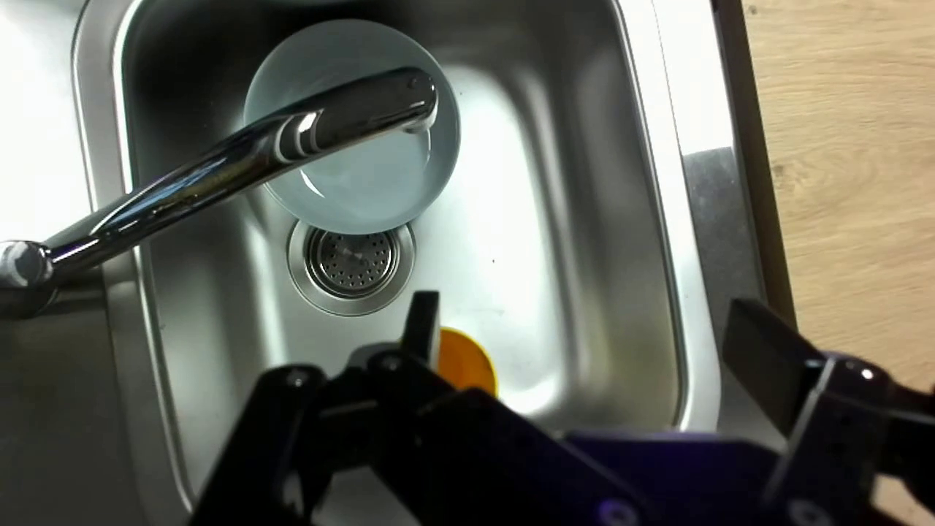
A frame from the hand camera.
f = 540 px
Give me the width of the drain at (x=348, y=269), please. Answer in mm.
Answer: Close to 76 mm.
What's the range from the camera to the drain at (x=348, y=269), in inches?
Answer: About 20.1 in.
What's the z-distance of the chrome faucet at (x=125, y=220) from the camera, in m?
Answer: It's 0.308 m away.
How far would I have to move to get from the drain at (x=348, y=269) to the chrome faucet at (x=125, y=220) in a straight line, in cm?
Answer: Approximately 22.1 cm.
